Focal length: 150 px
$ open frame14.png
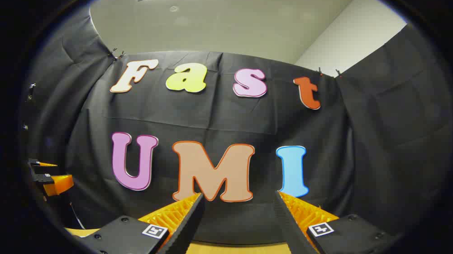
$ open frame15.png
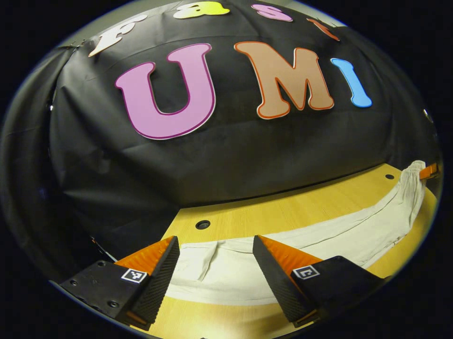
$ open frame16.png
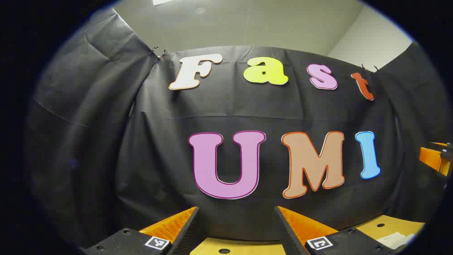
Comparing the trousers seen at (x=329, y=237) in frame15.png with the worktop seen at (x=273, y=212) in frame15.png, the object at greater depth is the worktop.
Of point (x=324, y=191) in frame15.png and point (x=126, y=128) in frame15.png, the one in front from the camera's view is point (x=126, y=128) in frame15.png.
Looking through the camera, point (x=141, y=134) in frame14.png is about 62.2 centimeters away.
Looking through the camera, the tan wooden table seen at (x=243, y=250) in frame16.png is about 42.4 centimeters away.
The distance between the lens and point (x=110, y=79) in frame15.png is 29.8 centimeters.
